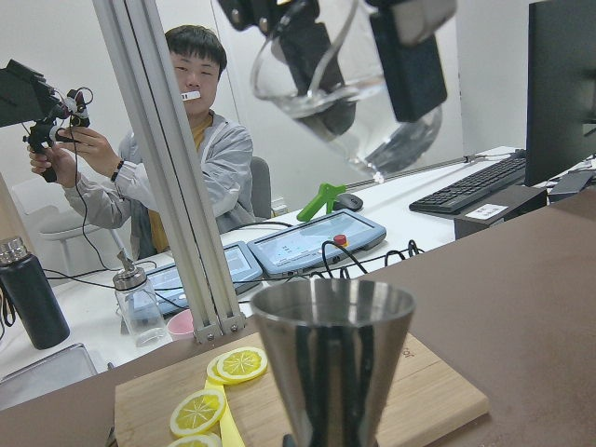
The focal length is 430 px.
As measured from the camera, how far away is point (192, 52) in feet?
3.85

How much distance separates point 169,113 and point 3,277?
0.56m

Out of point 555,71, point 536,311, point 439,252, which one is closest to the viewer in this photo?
point 536,311

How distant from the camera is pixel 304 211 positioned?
1137 mm

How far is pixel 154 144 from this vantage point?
495 mm

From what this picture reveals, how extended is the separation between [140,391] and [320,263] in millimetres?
510

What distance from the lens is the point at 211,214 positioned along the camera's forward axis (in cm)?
53.9

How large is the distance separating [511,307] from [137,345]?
588 millimetres

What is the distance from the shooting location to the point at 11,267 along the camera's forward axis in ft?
2.66

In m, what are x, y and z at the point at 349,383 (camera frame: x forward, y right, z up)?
(0.110, 0.013, -0.040)

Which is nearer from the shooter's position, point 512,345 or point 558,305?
point 512,345

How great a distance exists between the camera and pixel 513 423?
37.7cm

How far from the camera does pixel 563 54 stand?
0.77m

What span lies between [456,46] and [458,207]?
1.36 metres

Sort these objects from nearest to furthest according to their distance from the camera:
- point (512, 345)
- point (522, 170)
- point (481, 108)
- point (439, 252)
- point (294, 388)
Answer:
point (294, 388)
point (512, 345)
point (439, 252)
point (522, 170)
point (481, 108)

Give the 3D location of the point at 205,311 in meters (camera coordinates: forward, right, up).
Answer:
(0.571, -0.123, -0.113)

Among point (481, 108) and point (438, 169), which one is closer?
point (438, 169)

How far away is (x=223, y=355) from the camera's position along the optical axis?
50.5 cm

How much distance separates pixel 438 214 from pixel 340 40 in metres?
0.93

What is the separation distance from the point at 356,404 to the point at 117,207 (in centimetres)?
129.9

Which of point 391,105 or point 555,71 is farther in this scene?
point 555,71

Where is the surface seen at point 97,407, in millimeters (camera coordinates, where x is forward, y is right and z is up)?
(506, -236, -213)

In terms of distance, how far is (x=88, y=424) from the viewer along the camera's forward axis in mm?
482
